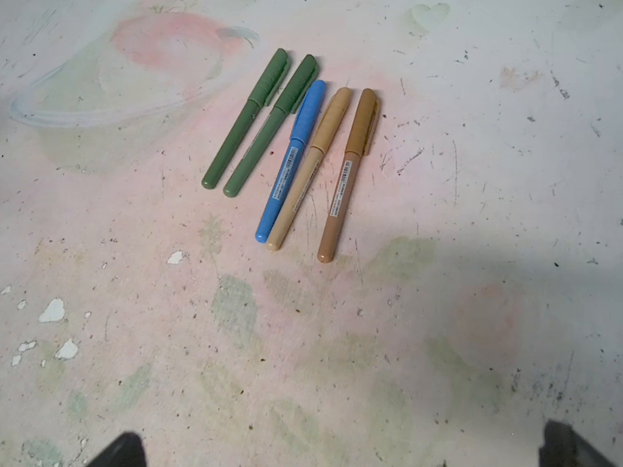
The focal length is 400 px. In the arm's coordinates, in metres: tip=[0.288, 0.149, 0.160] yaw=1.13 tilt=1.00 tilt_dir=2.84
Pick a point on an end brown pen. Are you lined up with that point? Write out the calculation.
End brown pen: pixel (365, 119)
Going straight down, the gripper lands at: (391, 458)
Offset right in the image ≈ -0.003 m
Offset up in the image ≈ 0.215 m
Image right, in the arm's axes = (cos(yaw), sin(yaw)) = (cos(1.13), sin(1.13)) = (0.427, 0.904)
Image up, in the arm's axes = (-sin(yaw), cos(yaw)) = (-0.904, 0.427)
Move = offset right × image right + offset up × image up = -0.003 × (0.427, 0.904) + 0.215 × (-0.904, 0.427) = (-0.196, 0.089) m
New position = tip + move = (0.288, 0.149) + (-0.196, 0.089) = (0.092, 0.238) m
Distance to move = √((-0.196)² + 0.089²) = 0.215 m
Lined up (within 0.02 m)? 0.215 ≥ 0.02, so no
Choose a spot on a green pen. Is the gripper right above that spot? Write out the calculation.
Green pen: pixel (289, 99)
Going straight down, the gripper lands at: (391, 458)
Offset right in the image ≈ -0.066 m
Offset up in the image ≈ 0.248 m
Image right, in the arm's axes = (cos(yaw), sin(yaw)) = (cos(1.13), sin(1.13)) = (0.427, 0.904)
Image up, in the arm's axes = (-sin(yaw), cos(yaw)) = (-0.904, 0.427)
Move = offset right × image right + offset up × image up = -0.066 × (0.427, 0.904) + 0.248 × (-0.904, 0.427) = (-0.252, 0.046) m
New position = tip + move = (0.288, 0.149) + (-0.252, 0.046) = (0.036, 0.195) m
Distance to move = √((-0.252)² + 0.046²) = 0.256 m
Lined up (within 0.02 m)? 0.256 ≥ 0.02, so no
